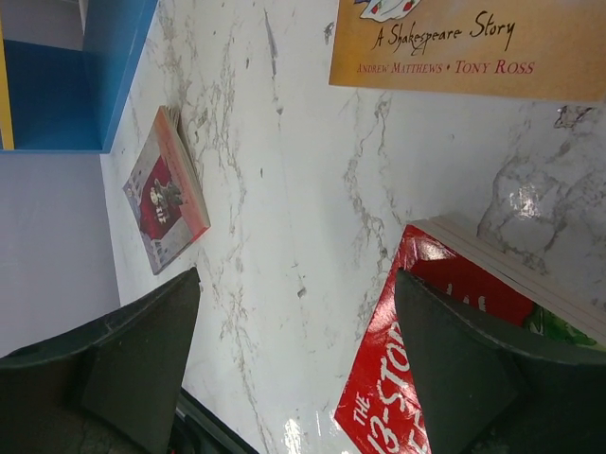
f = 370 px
(1) Depth to the surface at <360, 238>, please. Reply in plain English.
Solution: Somewhere near 19.7 centimeters.
(2) Depth to the surface at <296, 302>, please. Reply in plain English.
Solution: Somewhere near 25.0 centimeters.
(3) Depth to the surface at <570, 67>, please. Reply in plain English.
Solution: Somewhere near 9.7 centimeters.
(4) Depth to the surface at <66, 250>, please. Reply in plain English.
Solution: Somewhere near 69.5 centimeters.
(5) Depth to the surface at <498, 132>, please. Reply in plain English.
Solution: Somewhere near 13.6 centimeters.
(6) Depth to the surface at <226, 340>, please. Reply in plain English.
Solution: Somewhere near 34.5 centimeters.
(7) Distance of the surface at <225, 270> from camera < 15 centimeters?
Solution: No
(8) The surface at <226, 340> and the surface at <225, 270>: distance? Reply in plain English.
Solution: Just about 6.8 centimeters.
